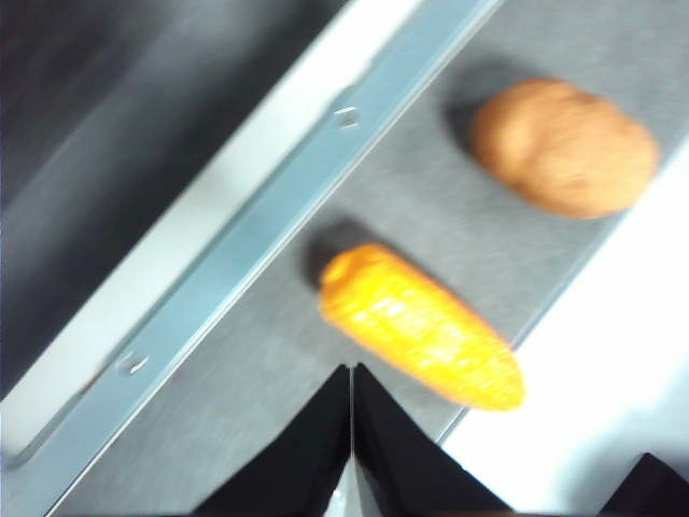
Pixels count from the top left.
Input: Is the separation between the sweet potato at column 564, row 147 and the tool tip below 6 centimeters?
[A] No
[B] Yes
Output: [A]
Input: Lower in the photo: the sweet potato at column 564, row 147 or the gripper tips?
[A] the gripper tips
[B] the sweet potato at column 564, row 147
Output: [A]
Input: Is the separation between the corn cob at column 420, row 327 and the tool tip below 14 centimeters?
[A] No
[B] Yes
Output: [B]
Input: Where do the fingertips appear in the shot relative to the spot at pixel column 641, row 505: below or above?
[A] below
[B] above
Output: [B]
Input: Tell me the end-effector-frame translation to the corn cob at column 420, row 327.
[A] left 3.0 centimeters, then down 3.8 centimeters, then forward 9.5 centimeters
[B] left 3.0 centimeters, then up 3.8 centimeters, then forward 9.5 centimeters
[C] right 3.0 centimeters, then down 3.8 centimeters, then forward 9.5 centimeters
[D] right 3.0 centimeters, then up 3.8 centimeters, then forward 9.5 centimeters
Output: [C]
